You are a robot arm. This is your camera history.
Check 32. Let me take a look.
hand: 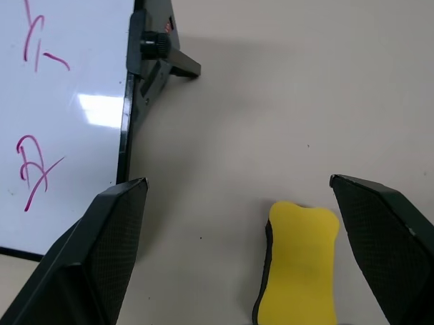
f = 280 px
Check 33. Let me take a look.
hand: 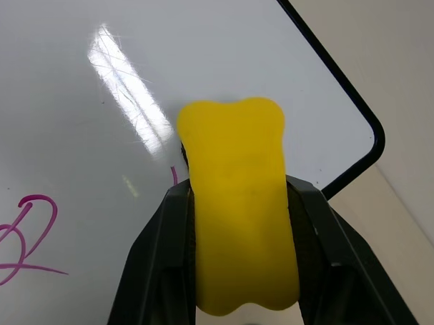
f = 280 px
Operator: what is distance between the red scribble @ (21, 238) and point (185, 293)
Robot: About 2.7 inches, straight-line.
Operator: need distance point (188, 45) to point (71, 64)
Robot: Around 1.8 inches.
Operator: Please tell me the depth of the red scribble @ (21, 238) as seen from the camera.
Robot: It's 3.8 inches away.
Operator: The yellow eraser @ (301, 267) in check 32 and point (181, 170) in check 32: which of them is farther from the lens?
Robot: point (181, 170) in check 32
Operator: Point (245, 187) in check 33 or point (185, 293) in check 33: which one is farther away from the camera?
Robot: point (245, 187) in check 33
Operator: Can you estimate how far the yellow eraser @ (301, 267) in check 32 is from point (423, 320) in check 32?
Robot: That's roughly 3.6 inches.
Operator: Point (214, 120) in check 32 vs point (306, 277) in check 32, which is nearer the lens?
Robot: The closer one is point (306, 277) in check 32.
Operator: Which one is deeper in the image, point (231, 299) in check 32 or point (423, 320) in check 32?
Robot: Point (231, 299) in check 32 is the more distant one.
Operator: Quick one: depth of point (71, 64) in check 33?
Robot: 4.2 inches.
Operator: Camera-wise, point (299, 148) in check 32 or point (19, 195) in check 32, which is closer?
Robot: Should be point (19, 195) in check 32.
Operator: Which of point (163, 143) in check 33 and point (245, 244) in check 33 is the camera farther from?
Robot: Point (163, 143) in check 33 is further.
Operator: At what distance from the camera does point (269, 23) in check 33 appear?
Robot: 4.8 inches.
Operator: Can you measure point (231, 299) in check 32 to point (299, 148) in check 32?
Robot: My estimate is 4.2 inches.
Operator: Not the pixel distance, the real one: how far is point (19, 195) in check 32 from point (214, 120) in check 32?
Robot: About 5.1 inches apart.
